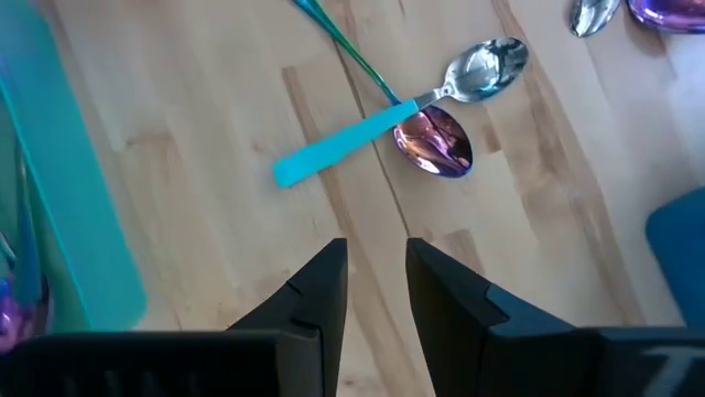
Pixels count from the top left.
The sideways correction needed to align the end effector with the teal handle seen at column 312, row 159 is 1.5 in left.
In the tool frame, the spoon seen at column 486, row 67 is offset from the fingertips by 3.4 in right, 2.1 in up and 7.1 in forward.
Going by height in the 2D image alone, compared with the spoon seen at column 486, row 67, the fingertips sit lower.
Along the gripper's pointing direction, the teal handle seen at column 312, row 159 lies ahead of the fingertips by 6.0 in.
